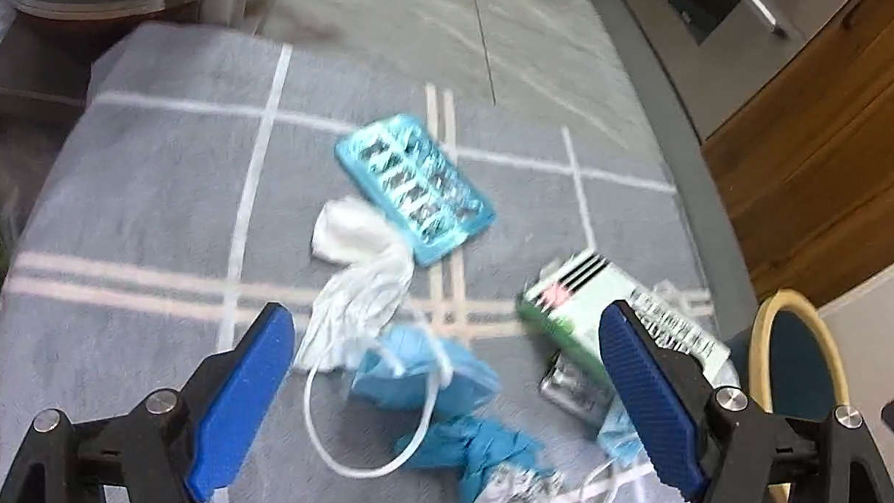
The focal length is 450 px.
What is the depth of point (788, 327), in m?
0.396
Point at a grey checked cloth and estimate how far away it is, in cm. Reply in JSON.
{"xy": [161, 169], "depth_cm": 21.8}
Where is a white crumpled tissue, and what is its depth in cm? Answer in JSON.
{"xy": [351, 235], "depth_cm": 24.0}
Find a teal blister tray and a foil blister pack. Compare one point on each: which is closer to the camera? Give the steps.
Teal blister tray: at (417, 188), depth ≈ 28.2 cm
Foil blister pack: at (570, 385), depth ≈ 24.8 cm
Comparison: 24.8 < 28.2
Closer to the camera: foil blister pack
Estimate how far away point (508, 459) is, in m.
0.179
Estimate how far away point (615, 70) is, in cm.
105.8
